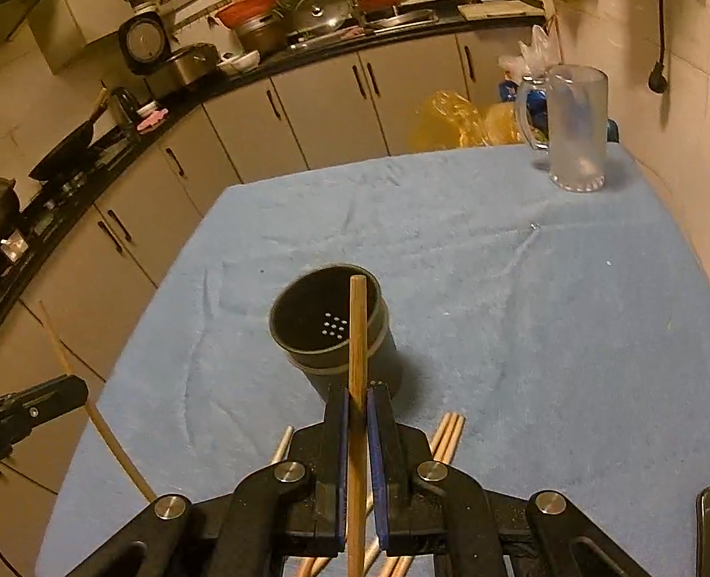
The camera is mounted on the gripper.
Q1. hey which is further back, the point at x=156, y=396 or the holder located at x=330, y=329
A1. I think the point at x=156, y=396.

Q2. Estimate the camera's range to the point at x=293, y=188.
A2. Close to 604 millimetres.

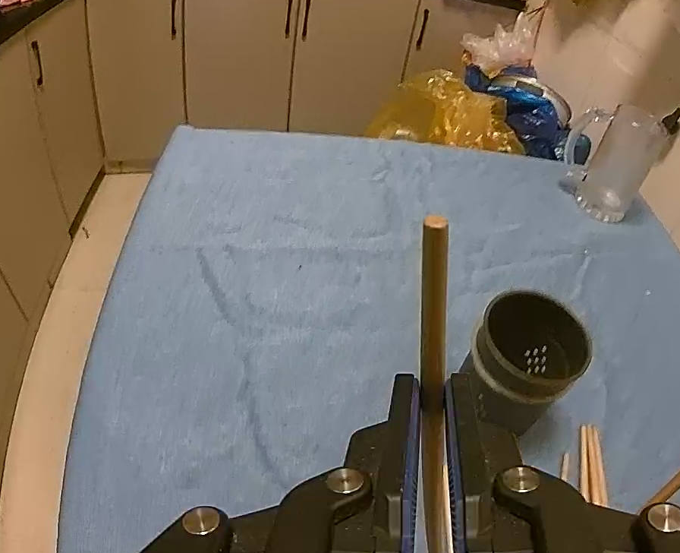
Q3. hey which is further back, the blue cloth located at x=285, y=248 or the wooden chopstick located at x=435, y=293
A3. I think the blue cloth.

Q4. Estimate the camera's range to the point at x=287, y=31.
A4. Close to 1303 millimetres.

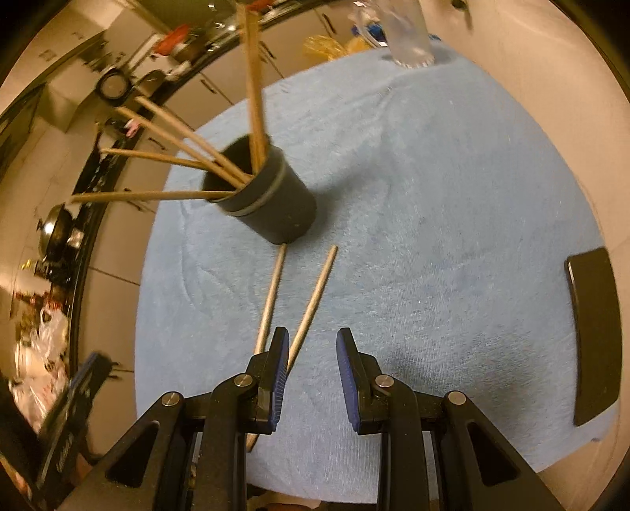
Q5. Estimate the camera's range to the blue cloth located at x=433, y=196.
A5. Close to 207 millimetres.

